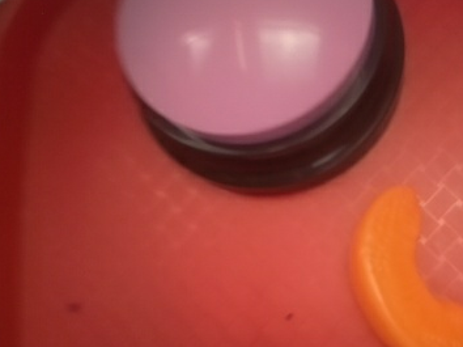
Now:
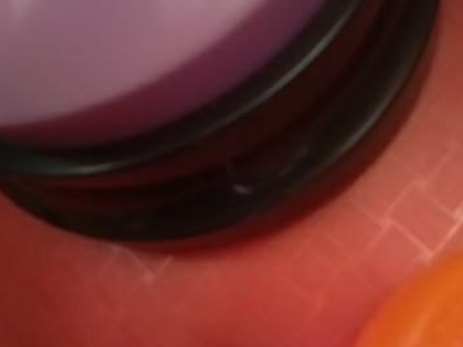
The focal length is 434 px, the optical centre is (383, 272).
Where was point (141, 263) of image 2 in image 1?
[239, 199]
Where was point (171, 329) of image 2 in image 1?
[254, 233]
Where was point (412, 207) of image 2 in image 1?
[380, 180]
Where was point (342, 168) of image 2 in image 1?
[348, 159]
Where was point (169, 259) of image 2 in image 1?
[255, 198]
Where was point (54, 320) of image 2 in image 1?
[187, 226]
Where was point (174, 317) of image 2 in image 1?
[256, 227]
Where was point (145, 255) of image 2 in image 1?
[242, 195]
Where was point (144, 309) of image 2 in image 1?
[240, 223]
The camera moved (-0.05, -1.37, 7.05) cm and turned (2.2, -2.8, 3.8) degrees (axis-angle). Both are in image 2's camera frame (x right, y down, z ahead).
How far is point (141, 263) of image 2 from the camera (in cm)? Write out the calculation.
Match in image 1: (239, 199)
Lens distortion: too large to triangulate
Depth by eye ≈ 7.0 cm
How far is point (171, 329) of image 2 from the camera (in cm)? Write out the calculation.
Match in image 1: (254, 233)
Lens distortion: small
Without the rotation = (254, 233) rotated by (-2.2, 2.8, -3.8) degrees = (275, 258)
Shift in x = 275 - 171 = 104 px
Pixels from centre = 275 - 383 = -108 px
Depth = (focal length · move right - pixels from centre · move ahead) / shift = (434 · (-0.05) - (-108) · 7.05) / 104 = (-21.7 - (-761.4)) / 104 = 739.7 / 104 = 7.1 cm
